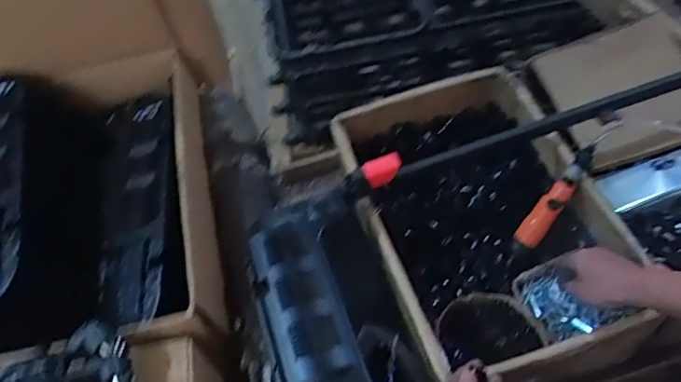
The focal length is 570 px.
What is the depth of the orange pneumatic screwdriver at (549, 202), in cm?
88.9
